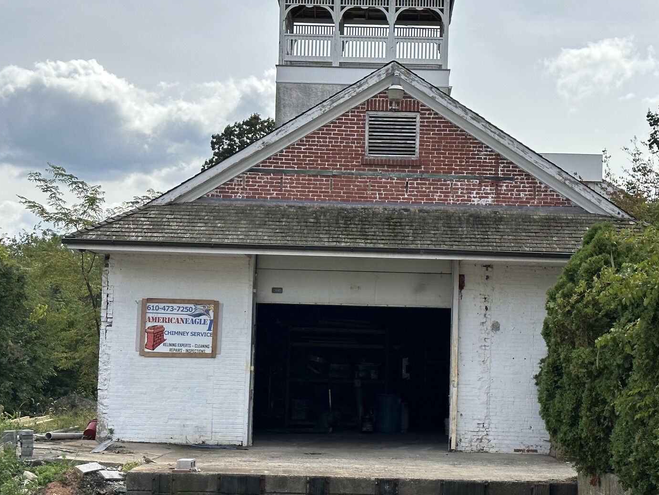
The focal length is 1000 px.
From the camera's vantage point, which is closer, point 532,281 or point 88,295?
point 532,281

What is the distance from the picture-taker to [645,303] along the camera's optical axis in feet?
24.6

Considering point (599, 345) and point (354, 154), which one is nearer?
point (599, 345)

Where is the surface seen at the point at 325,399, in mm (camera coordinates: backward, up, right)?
(-22403, -3421, -90)

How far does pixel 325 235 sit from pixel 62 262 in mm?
14546

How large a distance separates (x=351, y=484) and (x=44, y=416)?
584 inches

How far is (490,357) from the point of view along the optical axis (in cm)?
1611

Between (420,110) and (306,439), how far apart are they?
6.33 metres

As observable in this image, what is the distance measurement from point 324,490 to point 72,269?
714 inches

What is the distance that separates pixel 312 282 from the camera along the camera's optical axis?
1668 centimetres

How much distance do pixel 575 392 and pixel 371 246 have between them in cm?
562

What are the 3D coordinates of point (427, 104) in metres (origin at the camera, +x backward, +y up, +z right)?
(-17.21, 2.47, 1.69)

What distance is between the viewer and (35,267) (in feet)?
110

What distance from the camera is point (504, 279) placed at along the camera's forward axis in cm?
1621

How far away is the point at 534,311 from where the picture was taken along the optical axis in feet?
53.0

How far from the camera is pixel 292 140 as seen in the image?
17.1 metres

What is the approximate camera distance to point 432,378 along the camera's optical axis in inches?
900

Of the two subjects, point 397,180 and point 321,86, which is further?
point 321,86

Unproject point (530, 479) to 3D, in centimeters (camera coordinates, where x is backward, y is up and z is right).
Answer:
(-1238, -292, 254)

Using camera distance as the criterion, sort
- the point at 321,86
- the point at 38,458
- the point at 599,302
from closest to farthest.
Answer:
the point at 599,302, the point at 38,458, the point at 321,86

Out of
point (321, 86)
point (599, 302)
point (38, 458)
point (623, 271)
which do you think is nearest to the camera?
point (623, 271)

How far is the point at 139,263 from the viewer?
16.2 meters

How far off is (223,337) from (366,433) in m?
5.49
